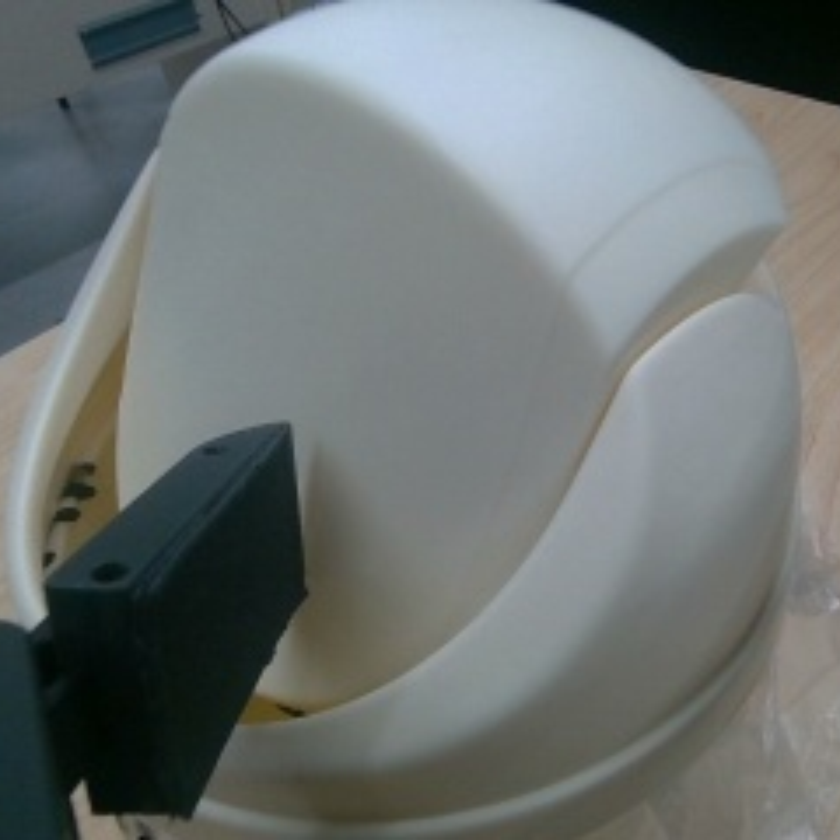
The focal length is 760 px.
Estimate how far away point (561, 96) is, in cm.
9.2
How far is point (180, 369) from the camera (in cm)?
11.7
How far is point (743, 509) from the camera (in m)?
0.092
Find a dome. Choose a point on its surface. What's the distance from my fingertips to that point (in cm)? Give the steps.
Where the fingertips would meet: at (579, 470), depth ~ 11.4 cm
Dome: at (474, 351), depth ~ 8.9 cm
Ahead = object depth - fingertip depth = 8.9 - 11.4 = -2.5 cm
Right of the fingertips ~ -1.4 cm
Down from the fingertips ~ -1.5 cm
Total distance = sqrt(ahead**2 + right**2 + down**2) = sqrt((-2.5)**2 + (-1.4)**2 + (-1.5)**2) = 3.2 cm
